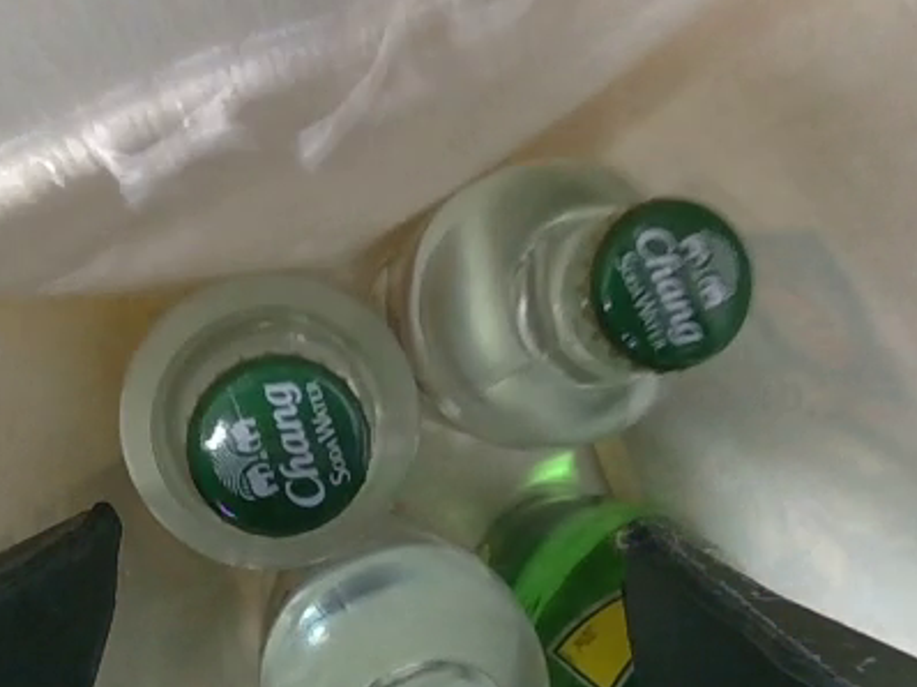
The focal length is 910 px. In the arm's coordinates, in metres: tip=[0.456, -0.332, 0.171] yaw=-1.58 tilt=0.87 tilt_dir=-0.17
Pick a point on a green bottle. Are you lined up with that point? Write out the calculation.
Green bottle: pixel (556, 545)
Spot straight below the gripper: (365, 535)
Error right in the image ≈ 0.066 m
Error up in the image ≈ -0.016 m
Image right, in the arm's axes = (cos(yaw), sin(yaw)) = (cos(-1.58), sin(-1.58)) = (-0.009, -1.000)
Image up, in the arm's axes = (-sin(yaw), cos(yaw)) = (1.000, -0.009)
Move = error right × image right + error up × image up = 0.066 × (-0.009, -1.000) + (-0.016) × (1.000, -0.009) = (-0.017, -0.066) m
Target = tip + move = (0.456, -0.332) + (-0.017, -0.066) = (0.439, -0.398) m
Length of the move = √((-0.017)² + (-0.066)²) = 0.068 m
Lined up (within 0.02 m)? 0.068 ≥ 0.02, so no
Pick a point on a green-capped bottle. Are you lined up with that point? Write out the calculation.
Green-capped bottle: pixel (270, 418)
Spot straight below the gripper: (365, 535)
Error right in the image ≈ -0.016 m
Error up in the image ≈ 0.020 m
Image right, in the arm's axes = (cos(yaw), sin(yaw)) = (cos(-1.58), sin(-1.58)) = (-0.009, -1.000)
Image up, in the arm's axes = (-sin(yaw), cos(yaw)) = (1.000, -0.009)
Move = error right × image right + error up × image up = -0.016 × (-0.009, -1.000) + 0.020 × (1.000, -0.009) = (0.020, 0.016) m
Target = tip + move = (0.456, -0.332) + (0.020, 0.016) = (0.476, -0.316) m
Length of the move = √(0.020² + 0.016²) = 0.026 m
Lined up (within 0.02 m)? 0.026 ≥ 0.02, so no
